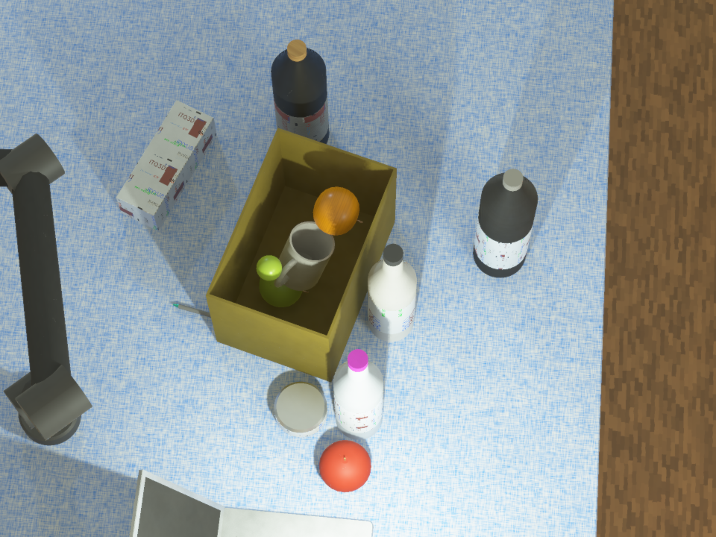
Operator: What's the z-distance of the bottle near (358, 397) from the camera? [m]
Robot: Estimated at 2.73 m.
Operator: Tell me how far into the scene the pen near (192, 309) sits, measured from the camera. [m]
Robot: Depth: 2.99 m.
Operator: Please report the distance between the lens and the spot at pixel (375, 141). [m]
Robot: Around 3.10 m.
